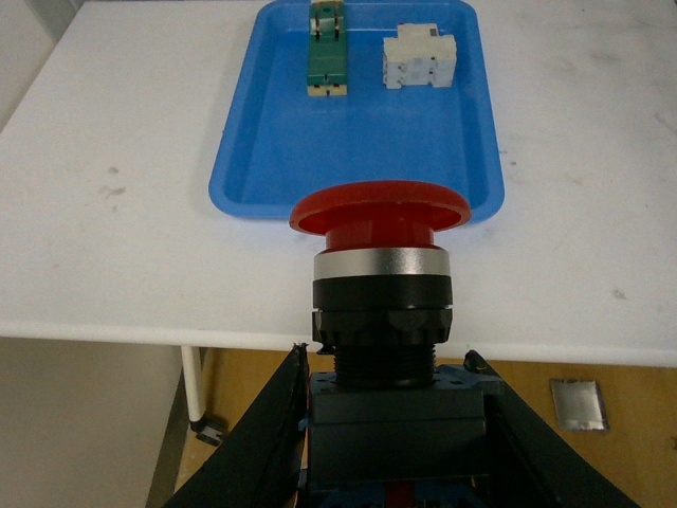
Camera distance of the tray seen at <349, 159> (cm)? Roughly is fine. Answer in JSON.
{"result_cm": 44}
Looking at this photo, what's the depth of the button seen at <382, 217> (cm)? Roughly is fine. Answer in JSON.
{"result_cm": 8}
what is distance of the spot at pixel <461, 39> to the camera
I need it in cm. Roughly is fine. Answer in JSON.
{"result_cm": 49}
Using depth, how far is the button seen at <382, 217> from the spot at pixel <168, 232> (cm)? Roughly is fine. Answer in JSON.
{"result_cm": 37}
If I drew a straight line from the tray seen at <349, 159> to the spot at pixel <280, 160>, how long would it be (cm)? Roughly is fine. Answer in JSON.
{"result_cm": 7}
Give the depth of the spot at pixel <365, 491> relative to the camera. I need it in cm. Roughly is fine. Answer in JSON.
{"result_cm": 7}
What is the depth value of the spot at pixel <280, 160> (cm)? Roughly is fine. Answer in JSON.
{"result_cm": 44}
Does the spot at pixel <130, 264> lie beyond 80 centimetres of the camera? Answer in JSON.
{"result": false}
